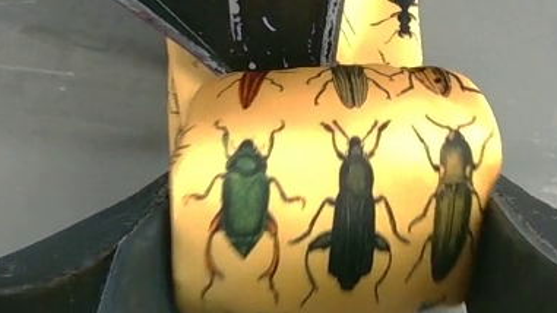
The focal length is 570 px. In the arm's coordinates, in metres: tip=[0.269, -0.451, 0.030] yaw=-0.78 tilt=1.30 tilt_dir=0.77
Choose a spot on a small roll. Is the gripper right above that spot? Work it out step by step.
Small roll: at (331, 186)
Spot straight below the gripper: (331, 165)
Error right in the image ≈ -0.002 m
Error up in the image ≈ -0.018 m
Image right, in the arm's axes = (cos(yaw), sin(yaw)) = (cos(-0.78), sin(-0.78)) = (0.711, -0.703)
Image up, in the arm's axes = (-sin(yaw), cos(yaw)) = (0.703, 0.711)
Move = error right × image right + error up × image up = -0.002 × (0.711, -0.703) + (-0.018) × (0.703, 0.711) = (-0.014, -0.011) m
Goal = tip + move = (0.269, -0.451) + (-0.014, -0.011) = (0.255, -0.462) m
Length of the move = √((-0.014)² + (-0.011)²) = 0.018 m
Lined up (within 0.02 m)? 0.018 < 0.02, so yes
